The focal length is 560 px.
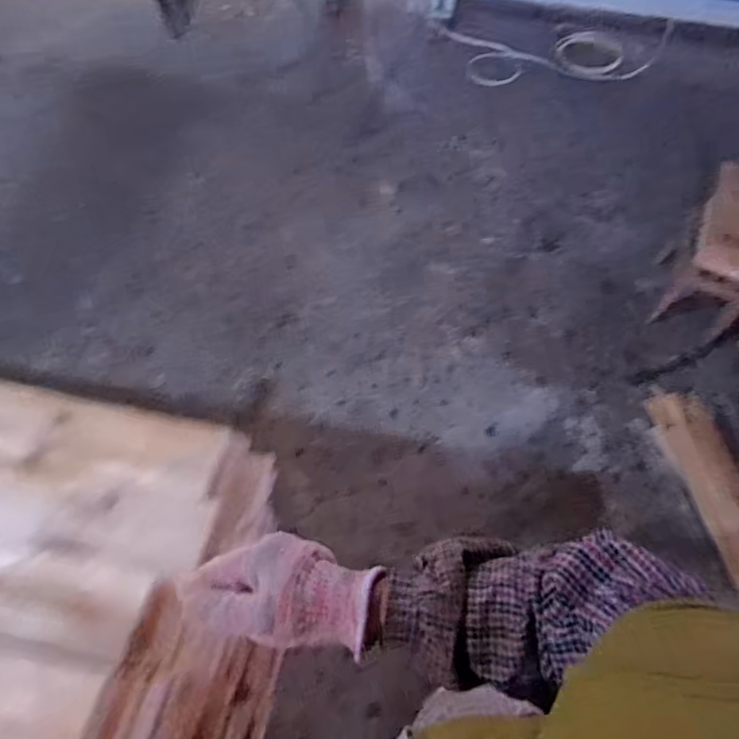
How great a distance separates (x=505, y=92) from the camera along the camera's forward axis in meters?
2.214

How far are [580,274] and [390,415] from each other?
29.47 inches

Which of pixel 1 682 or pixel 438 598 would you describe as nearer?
pixel 438 598

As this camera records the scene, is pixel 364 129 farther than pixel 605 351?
Yes

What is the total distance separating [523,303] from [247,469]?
1.297 meters

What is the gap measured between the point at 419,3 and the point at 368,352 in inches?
72.66

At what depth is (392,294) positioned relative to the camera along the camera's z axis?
172.0 cm

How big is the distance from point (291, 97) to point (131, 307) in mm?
1001

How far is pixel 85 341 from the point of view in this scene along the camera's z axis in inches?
64.95

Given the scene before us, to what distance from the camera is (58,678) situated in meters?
0.455

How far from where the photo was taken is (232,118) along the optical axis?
2.077 meters

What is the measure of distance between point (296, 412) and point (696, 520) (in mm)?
1042

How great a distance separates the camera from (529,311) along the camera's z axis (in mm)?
1686

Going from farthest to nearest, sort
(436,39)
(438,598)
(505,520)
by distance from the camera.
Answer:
(436,39) → (505,520) → (438,598)

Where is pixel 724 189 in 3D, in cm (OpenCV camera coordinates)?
(88.4, -44.8, 133.9)

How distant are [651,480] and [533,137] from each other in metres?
1.422

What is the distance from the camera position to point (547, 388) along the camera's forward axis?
5.119ft

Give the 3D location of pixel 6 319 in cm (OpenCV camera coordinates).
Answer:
(-105.1, -15.0, 166.7)

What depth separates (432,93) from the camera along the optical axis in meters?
2.248

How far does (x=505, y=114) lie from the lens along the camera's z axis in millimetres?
2205

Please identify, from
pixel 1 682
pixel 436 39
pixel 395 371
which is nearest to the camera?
pixel 1 682

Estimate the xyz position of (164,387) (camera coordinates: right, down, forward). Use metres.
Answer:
(-0.558, 0.046, 1.557)

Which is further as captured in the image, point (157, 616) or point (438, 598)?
point (157, 616)
